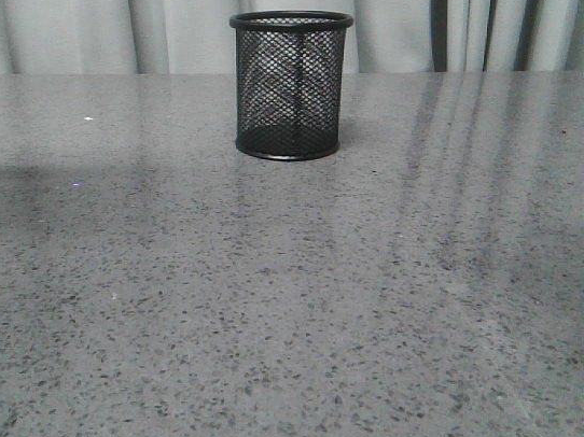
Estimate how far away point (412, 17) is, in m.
0.678
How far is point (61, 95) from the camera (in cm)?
72.0
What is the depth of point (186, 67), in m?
0.669
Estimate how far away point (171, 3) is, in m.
0.640
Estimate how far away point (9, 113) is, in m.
0.693
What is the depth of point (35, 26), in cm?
69.2
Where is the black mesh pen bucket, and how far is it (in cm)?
(294, 115), 37.1 cm
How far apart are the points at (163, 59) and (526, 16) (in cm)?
50.3
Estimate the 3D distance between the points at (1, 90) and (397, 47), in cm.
51.7
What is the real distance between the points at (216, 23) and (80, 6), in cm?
16.4
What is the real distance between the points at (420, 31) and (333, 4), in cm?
13.3
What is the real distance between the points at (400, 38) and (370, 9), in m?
0.055
